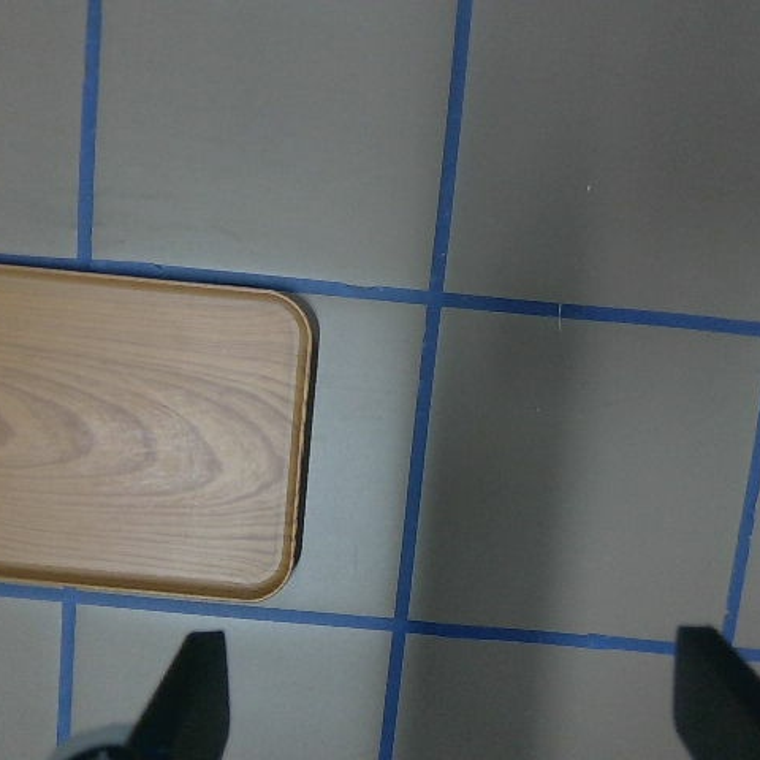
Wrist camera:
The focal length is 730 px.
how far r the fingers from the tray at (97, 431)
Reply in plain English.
It's 41.8 cm.
